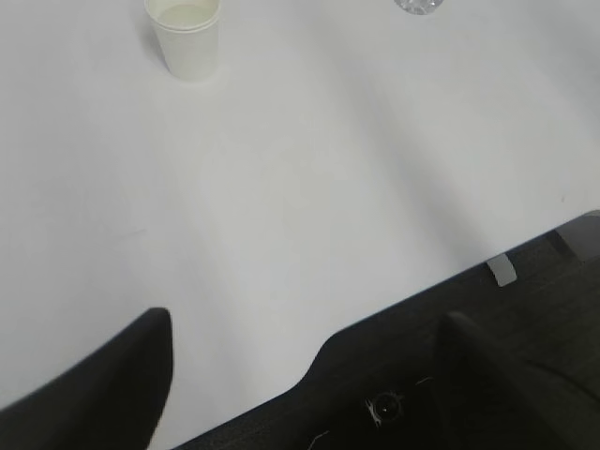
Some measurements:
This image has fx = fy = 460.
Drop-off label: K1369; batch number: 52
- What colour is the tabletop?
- The tabletop is white.
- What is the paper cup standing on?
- The table.
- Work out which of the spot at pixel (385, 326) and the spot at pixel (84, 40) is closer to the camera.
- the spot at pixel (84, 40)
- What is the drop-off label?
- The drop-off label is K1369.
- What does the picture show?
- A white tabletop seen from above with a paper cup near the top, part of a clear object at the top edge, and dark gripper fingers at the bottom.
